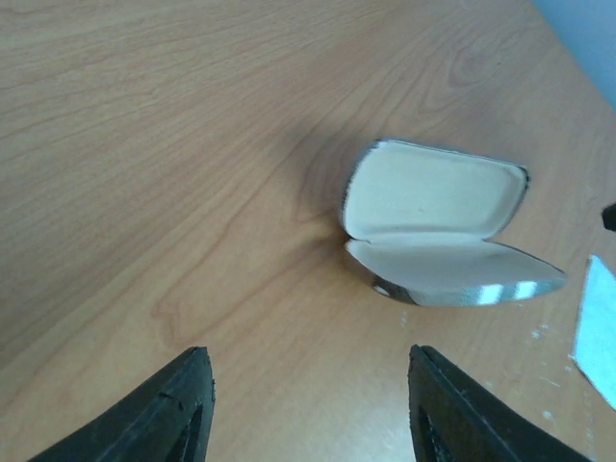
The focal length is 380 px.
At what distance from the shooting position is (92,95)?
0.180 metres

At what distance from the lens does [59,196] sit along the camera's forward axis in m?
0.158

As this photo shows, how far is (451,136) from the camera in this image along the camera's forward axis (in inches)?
12.73

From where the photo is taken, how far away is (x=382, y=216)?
0.750 ft

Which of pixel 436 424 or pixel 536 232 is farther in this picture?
pixel 536 232

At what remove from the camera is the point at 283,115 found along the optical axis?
0.775ft

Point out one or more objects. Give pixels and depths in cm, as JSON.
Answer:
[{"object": "case", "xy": [433, 197], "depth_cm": 24.7}]

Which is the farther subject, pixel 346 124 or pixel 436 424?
pixel 346 124

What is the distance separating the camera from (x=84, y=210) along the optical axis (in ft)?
0.526

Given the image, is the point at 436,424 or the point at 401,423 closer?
the point at 436,424

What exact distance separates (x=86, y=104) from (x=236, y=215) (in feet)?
0.287

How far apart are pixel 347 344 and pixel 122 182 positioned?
13.8 centimetres

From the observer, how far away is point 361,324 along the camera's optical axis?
0.210 metres

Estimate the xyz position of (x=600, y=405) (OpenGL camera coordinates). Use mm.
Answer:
(232, -137, -294)

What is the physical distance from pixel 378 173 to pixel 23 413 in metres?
0.184

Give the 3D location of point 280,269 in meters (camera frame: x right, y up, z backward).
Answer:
(-0.013, -0.019, -0.198)

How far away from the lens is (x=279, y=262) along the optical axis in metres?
0.199

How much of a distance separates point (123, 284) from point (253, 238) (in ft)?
0.214
